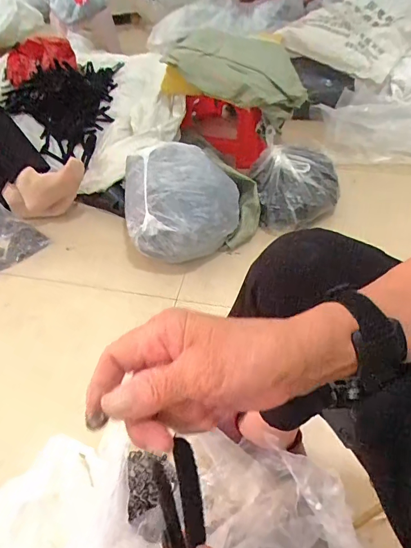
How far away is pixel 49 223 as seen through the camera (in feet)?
3.694

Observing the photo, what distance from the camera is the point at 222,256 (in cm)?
102.2

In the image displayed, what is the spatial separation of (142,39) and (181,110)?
1.358 metres

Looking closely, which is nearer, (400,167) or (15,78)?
(400,167)

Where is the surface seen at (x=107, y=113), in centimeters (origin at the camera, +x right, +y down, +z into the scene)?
(-31.3, -51.2, 125.4)

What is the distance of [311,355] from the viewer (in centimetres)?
22.6

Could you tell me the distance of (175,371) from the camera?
213mm

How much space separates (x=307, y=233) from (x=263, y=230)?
2.312 feet

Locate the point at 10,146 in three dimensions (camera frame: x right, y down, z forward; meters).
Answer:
(-0.550, -0.360, 1.112)

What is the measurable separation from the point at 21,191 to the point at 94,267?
29.3 cm

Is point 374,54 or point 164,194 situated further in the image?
point 374,54

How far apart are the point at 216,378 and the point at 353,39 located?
4.587ft

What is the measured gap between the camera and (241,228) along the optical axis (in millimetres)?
1017

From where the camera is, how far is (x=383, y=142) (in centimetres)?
116.9

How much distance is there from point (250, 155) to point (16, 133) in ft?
2.311

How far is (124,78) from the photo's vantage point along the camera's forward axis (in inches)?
50.29

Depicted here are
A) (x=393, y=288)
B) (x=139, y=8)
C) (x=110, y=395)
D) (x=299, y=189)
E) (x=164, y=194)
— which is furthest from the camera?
(x=139, y=8)

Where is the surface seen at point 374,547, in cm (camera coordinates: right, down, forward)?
(25.8, 41.9, 60.2)

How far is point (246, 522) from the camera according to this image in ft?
1.884

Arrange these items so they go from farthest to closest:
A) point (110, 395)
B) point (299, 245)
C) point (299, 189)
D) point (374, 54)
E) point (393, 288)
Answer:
point (374, 54) > point (299, 189) > point (299, 245) > point (393, 288) > point (110, 395)

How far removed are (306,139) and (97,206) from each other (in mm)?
706

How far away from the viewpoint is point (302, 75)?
1400mm

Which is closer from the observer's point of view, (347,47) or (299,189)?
(299,189)
